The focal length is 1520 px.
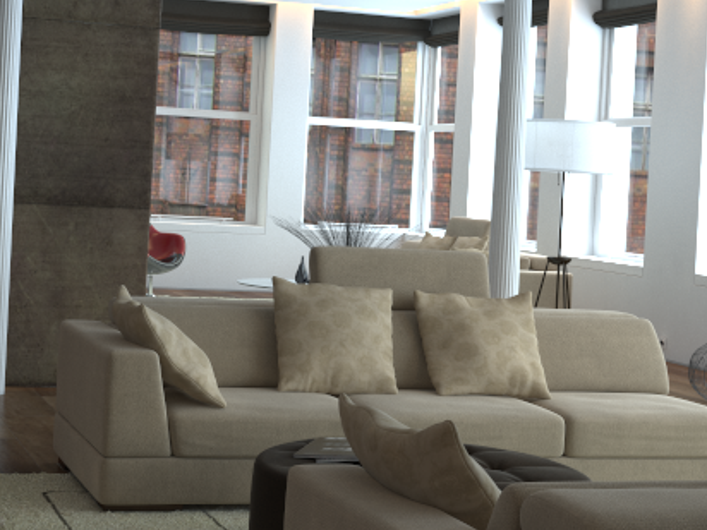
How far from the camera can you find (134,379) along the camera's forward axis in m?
5.31

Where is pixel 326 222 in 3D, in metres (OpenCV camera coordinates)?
(-0.26, -0.42, 14.82)

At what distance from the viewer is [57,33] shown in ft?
26.7

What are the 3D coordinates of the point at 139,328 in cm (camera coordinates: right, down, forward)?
(-76, 22, 536)

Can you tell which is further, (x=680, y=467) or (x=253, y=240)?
(x=253, y=240)

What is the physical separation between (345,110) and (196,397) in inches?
438

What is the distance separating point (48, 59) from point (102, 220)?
932mm

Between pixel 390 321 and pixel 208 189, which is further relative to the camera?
pixel 208 189

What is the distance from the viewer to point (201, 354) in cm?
558

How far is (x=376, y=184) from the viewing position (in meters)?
16.5

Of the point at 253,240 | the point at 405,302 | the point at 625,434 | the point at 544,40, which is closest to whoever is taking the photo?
the point at 625,434

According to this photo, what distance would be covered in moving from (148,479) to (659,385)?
2.41 m

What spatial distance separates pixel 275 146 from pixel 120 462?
10.6 meters

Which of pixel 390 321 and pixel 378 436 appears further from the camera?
pixel 390 321

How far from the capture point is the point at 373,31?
16.2 meters

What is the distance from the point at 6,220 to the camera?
7.83m

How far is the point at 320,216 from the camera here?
16300mm

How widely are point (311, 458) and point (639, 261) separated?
8.21m

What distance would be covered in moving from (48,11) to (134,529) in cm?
387

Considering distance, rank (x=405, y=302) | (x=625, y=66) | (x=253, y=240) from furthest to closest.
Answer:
(x=253, y=240), (x=625, y=66), (x=405, y=302)

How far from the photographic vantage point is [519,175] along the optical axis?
885 cm

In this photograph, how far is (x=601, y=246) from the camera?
518 inches

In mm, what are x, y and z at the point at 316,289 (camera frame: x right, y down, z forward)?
(-151, 95, 6145)
